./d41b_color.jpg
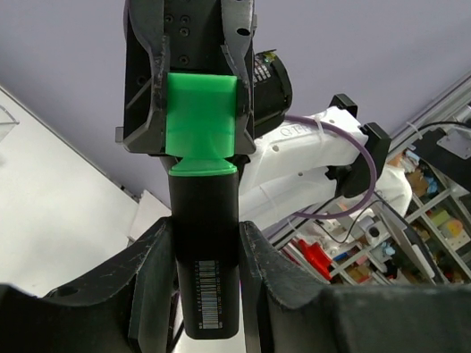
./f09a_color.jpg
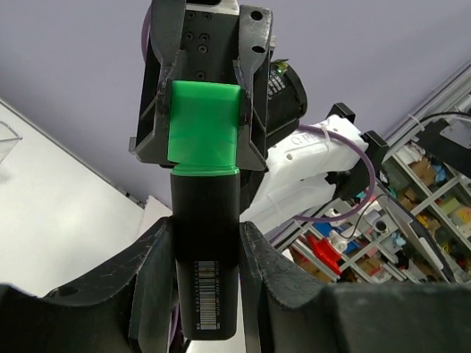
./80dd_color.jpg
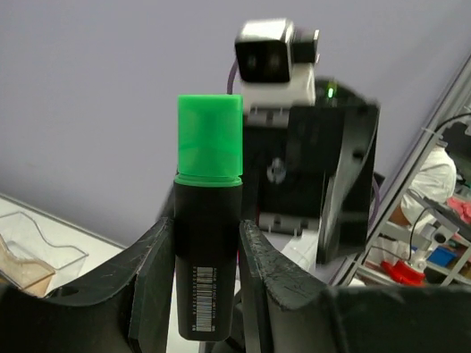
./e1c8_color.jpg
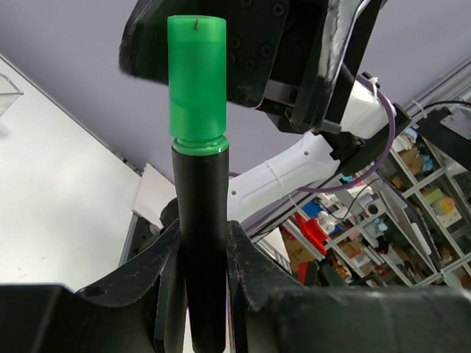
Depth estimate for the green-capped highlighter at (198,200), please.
roughly 10.2 cm
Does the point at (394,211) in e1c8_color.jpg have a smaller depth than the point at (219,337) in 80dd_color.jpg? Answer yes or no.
no
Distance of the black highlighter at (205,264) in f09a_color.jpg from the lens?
roughly 14.2 cm
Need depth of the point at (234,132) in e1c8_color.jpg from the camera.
roughly 76.3 cm
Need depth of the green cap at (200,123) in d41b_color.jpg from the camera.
roughly 12.8 cm
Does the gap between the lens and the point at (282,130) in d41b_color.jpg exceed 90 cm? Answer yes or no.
no
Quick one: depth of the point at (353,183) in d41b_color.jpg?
roughly 47.6 cm
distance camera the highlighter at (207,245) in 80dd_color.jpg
roughly 14.0 cm
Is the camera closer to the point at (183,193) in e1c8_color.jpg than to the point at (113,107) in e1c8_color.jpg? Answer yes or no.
yes
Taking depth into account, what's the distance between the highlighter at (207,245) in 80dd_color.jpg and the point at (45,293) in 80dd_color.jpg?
roughly 49.7 cm
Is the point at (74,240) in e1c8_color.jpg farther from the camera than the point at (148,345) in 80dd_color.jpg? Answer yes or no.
yes
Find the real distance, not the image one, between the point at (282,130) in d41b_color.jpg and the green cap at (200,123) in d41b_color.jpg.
roughly 27.6 cm
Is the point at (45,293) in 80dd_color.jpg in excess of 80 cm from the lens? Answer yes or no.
no
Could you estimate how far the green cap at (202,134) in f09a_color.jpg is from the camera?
roughly 13.4 cm
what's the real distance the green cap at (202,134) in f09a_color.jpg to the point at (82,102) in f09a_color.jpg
roughly 63.1 cm
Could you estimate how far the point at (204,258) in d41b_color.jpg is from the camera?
roughly 14.1 cm
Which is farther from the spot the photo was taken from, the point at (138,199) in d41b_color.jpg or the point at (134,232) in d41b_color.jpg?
the point at (138,199) in d41b_color.jpg
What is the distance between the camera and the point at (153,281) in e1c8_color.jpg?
roughly 8.0 cm
